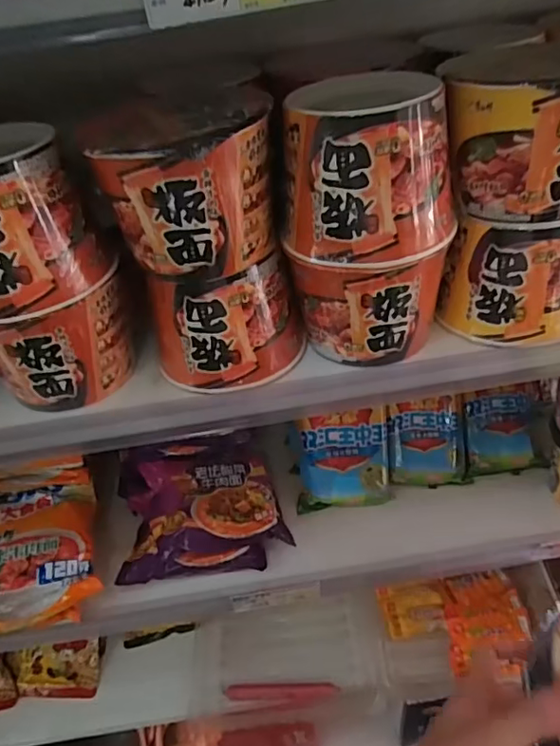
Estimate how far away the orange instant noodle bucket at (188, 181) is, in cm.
43.5
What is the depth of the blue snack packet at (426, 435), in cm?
75.9
